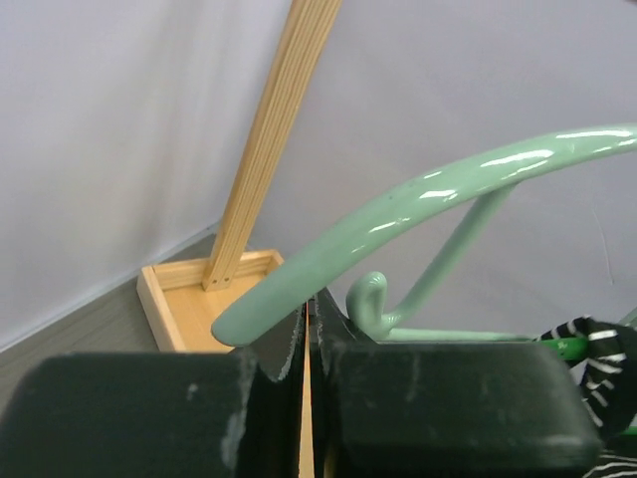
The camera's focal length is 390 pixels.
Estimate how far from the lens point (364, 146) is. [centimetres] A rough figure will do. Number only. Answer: 65
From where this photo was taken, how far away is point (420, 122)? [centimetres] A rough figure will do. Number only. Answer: 59
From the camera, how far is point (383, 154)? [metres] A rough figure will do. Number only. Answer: 0.64
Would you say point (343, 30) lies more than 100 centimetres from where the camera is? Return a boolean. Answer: false
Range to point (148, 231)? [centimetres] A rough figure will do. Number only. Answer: 60
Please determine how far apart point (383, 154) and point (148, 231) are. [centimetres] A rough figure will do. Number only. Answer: 39
